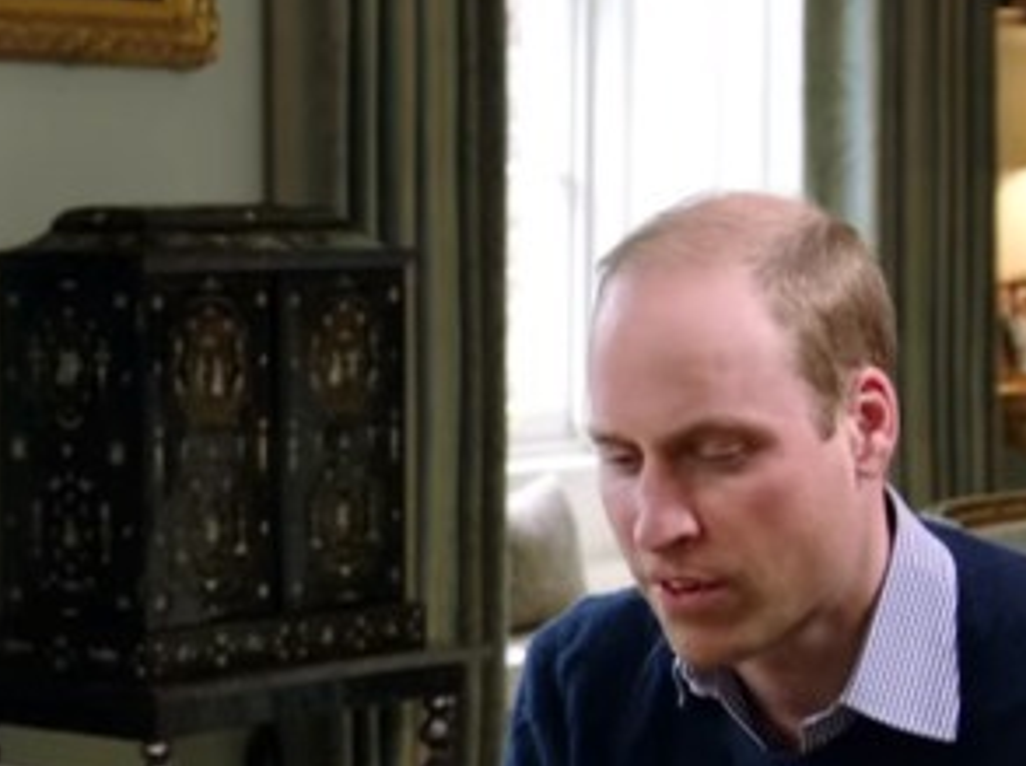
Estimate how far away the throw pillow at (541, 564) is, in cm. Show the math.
Edges: (538, 476), (546, 622)
True size ≈ 27.4 cm
Size in the image = sqrt((546 - 538)^2 + (622 - 476)^2) = 146 px
Focal length ≈ 3310 px
Depth = focal length * true size / size in the image = 3310 * 27.4 / 146 = 621.2 cm
